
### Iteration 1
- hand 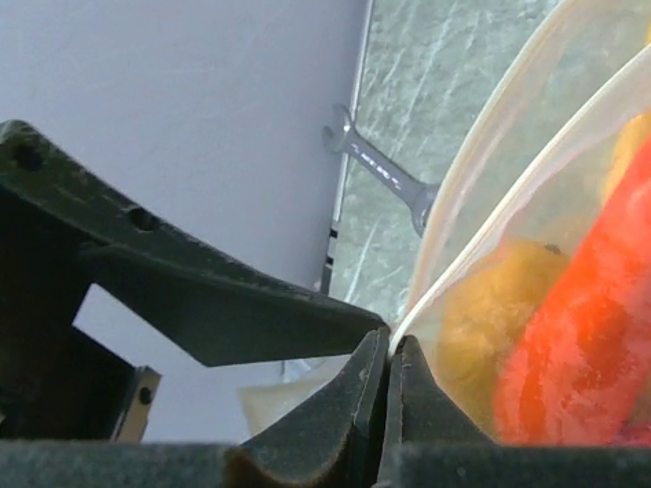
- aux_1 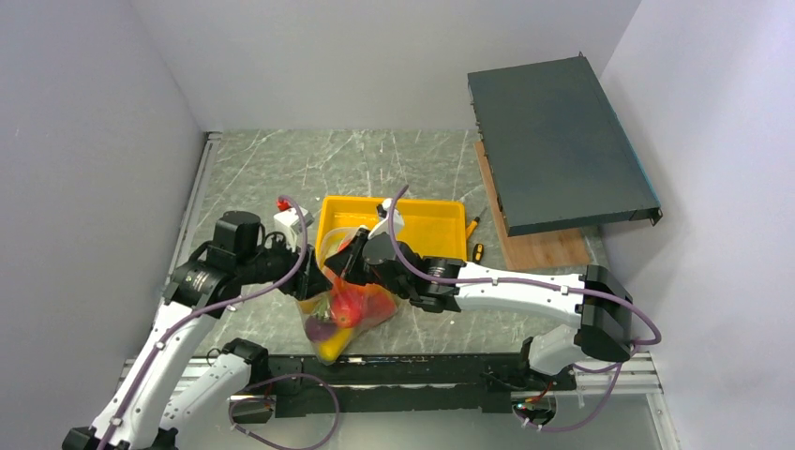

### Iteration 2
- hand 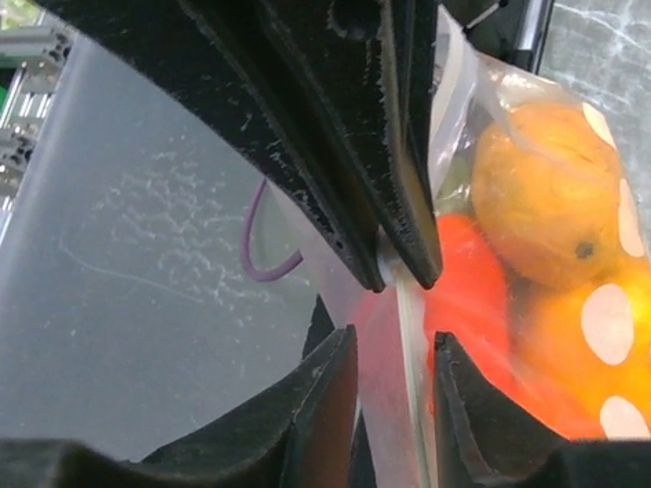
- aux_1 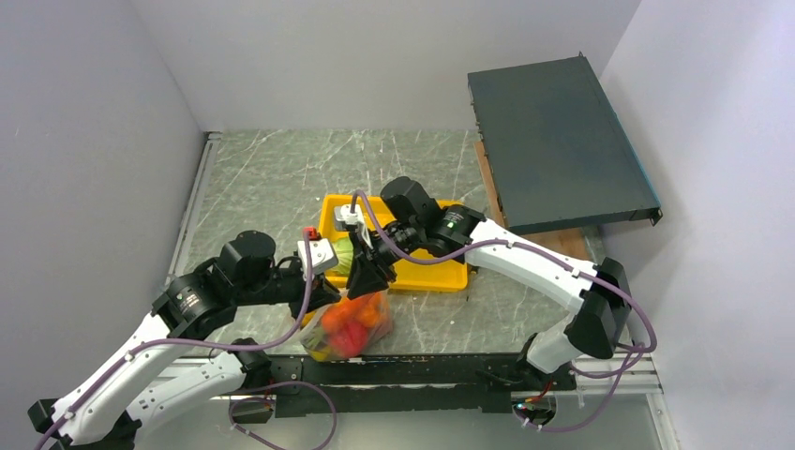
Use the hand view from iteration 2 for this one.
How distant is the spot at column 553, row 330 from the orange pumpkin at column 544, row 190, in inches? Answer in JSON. {"result_in": 1.9}
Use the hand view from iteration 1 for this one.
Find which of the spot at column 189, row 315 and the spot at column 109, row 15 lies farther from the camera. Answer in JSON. {"result": "spot at column 109, row 15"}
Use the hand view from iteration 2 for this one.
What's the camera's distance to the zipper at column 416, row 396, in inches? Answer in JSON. {"result_in": 5.8}
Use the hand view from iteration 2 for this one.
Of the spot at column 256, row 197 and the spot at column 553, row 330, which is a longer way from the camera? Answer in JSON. {"result": "spot at column 256, row 197"}
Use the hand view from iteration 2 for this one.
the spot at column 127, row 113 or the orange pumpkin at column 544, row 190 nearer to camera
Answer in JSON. {"result": "orange pumpkin at column 544, row 190"}
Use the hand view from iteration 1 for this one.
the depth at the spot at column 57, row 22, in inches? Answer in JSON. {"result_in": 20.4}
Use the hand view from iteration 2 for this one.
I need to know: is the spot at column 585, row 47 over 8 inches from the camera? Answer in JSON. {"result": true}
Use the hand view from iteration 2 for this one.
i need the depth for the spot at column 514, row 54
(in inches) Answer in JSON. {"result_in": 16.4}
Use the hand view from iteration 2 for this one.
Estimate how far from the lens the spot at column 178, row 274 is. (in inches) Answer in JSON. {"result_in": 20.3}
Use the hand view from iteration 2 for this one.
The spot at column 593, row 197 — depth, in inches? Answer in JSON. {"result_in": 7.4}
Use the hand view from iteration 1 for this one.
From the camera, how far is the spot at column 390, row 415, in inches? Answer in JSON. {"result_in": 3.5}
